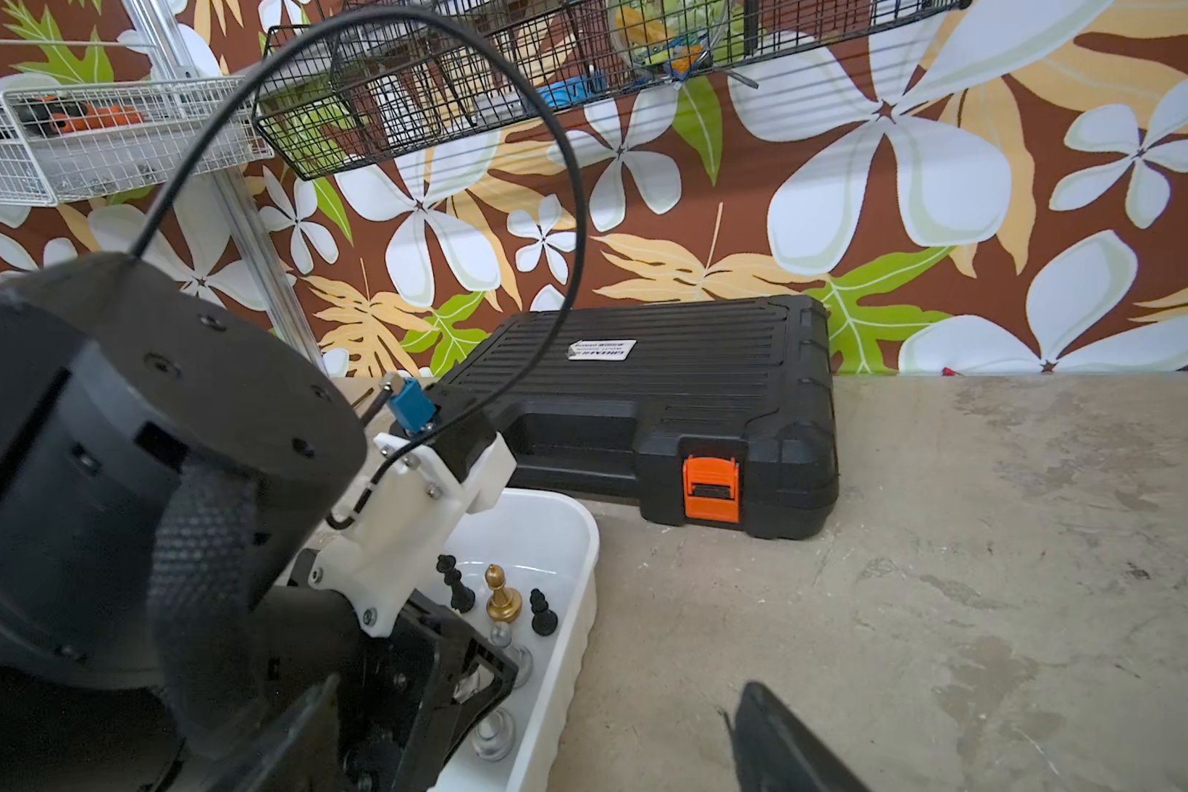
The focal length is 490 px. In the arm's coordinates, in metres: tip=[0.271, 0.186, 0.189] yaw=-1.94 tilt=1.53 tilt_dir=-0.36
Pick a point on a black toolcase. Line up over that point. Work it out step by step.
Black toolcase: at (692, 427)
Going straight down, the gripper lands: below the picture
Offset right in the picture: about 0.091 m
Offset up in the picture: about 0.244 m
Picture right, in the arm's axes = (cos(yaw), sin(yaw)) = (cos(-1.94), sin(-1.94)) = (-0.361, -0.933)
Picture up, in the arm's axes = (-sin(yaw), cos(yaw)) = (0.933, -0.361)
Move = offset right * picture right + offset up * picture up = 0.091 * (-0.361, -0.933) + 0.244 * (0.933, -0.361) = (0.195, -0.173) m
New position = tip + move = (0.271, 0.186) + (0.195, -0.173) = (0.466, 0.013) m
Distance to move = sqrt(0.195^2 + (-0.173)^2) = 0.261 m
Already lined up (within 0.02 m)? 0.261 >= 0.02, so no
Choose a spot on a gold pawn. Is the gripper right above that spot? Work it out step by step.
Gold pawn: at (503, 605)
Going straight down, the gripper lands: below the picture
Offset right in the picture: about -0.058 m
Offset up in the picture: about 0.179 m
Picture right, in the arm's axes = (cos(yaw), sin(yaw)) = (cos(-1.94), sin(-1.94)) = (-0.361, -0.933)
Picture up, in the arm's axes = (-sin(yaw), cos(yaw)) = (0.933, -0.361)
Move = offset right * picture right + offset up * picture up = -0.058 * (-0.361, -0.933) + 0.179 * (0.933, -0.361) = (0.188, -0.011) m
New position = tip + move = (0.271, 0.186) + (0.188, -0.011) = (0.459, 0.175) m
Distance to move = sqrt(0.188^2 + (-0.011)^2) = 0.188 m
Lined up (within 0.02 m)? 0.188 >= 0.02, so no
